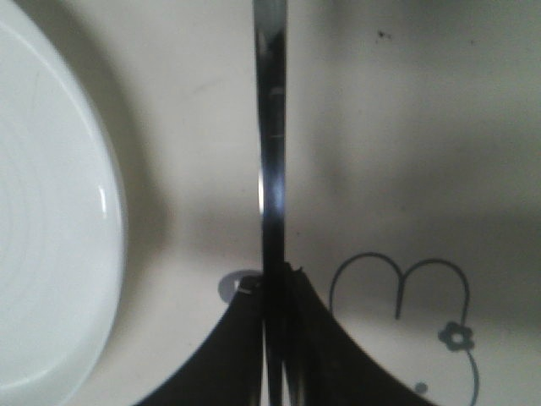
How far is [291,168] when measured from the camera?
0.150 meters

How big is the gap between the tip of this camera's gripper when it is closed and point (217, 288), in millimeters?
50

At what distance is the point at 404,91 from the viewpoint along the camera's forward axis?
0.140m

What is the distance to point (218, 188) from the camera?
0.154 meters

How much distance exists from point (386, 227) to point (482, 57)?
64 millimetres

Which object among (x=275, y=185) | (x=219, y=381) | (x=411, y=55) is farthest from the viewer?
(x=411, y=55)

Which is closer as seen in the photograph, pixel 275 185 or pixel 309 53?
pixel 275 185

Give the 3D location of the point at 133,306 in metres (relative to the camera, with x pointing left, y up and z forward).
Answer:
(0.054, -0.045, 0.167)

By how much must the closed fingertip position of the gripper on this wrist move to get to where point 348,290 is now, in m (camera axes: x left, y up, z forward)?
(-0.027, -0.004, 0.038)

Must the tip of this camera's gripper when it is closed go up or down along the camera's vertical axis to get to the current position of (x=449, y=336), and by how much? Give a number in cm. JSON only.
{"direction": "down", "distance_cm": 2.0}

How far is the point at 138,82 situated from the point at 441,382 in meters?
0.156

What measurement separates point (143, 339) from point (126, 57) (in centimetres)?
10.9

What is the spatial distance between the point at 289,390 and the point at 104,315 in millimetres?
82

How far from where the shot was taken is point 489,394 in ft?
0.504

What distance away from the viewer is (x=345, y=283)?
155 millimetres

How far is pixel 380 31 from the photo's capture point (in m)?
0.138

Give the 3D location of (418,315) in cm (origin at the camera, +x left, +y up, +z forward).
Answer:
(-5.5, -4.5, 15.3)

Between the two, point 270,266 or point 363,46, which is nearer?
point 270,266

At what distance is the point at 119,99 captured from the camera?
15.2 cm

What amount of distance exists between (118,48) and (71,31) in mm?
18

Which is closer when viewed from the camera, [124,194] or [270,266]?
[270,266]

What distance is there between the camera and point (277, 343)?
0.109 metres

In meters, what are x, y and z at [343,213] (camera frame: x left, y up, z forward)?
(-0.027, -0.007, 0.150)

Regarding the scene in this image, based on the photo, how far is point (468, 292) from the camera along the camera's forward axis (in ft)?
0.488

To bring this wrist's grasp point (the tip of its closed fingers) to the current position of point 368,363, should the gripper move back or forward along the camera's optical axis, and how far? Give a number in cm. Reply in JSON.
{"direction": "back", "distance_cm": 4.4}

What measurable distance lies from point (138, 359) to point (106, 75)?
0.112 meters

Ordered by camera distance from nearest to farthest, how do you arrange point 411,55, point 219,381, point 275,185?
point 219,381
point 275,185
point 411,55
